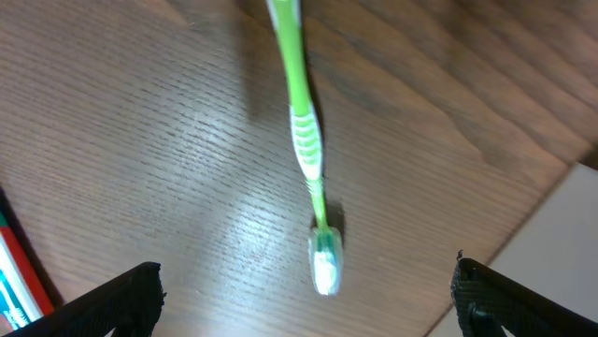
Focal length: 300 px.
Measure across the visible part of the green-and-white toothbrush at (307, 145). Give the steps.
Physical span ≈ 1.3 cm
Endpoints: (294, 148), (322, 143)
Span in the image = sqrt((322 - 294)^2 + (148 - 143)^2) = 28 px
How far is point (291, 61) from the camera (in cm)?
13.0
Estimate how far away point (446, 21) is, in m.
0.133
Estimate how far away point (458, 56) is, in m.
0.139
